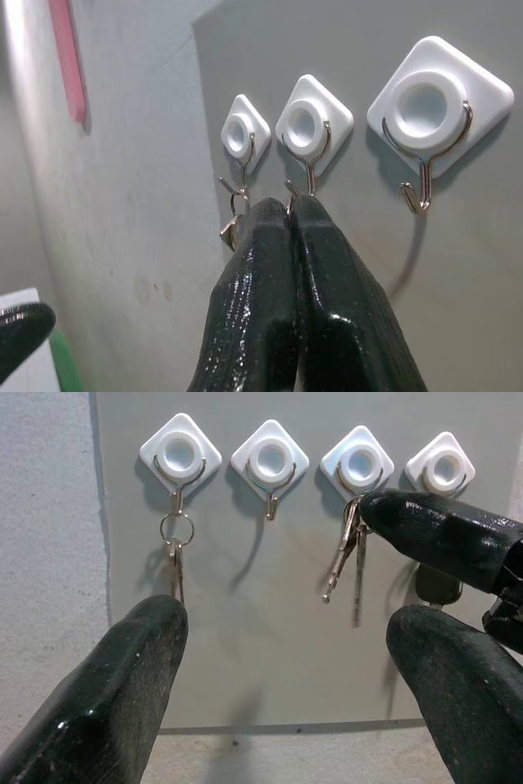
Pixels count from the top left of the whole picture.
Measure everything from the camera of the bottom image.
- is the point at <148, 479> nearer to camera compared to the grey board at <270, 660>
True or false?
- True.
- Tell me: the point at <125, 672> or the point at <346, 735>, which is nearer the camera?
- The point at <125, 672>.
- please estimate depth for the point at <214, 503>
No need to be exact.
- 0.22 m.
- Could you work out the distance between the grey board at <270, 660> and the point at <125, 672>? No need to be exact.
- 0.19 m.
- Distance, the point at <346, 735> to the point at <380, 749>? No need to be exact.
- 0.03 m.
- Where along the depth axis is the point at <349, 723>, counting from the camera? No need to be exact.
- 0.27 m.
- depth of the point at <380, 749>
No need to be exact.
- 0.28 m.
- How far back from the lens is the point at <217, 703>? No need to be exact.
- 0.25 m.
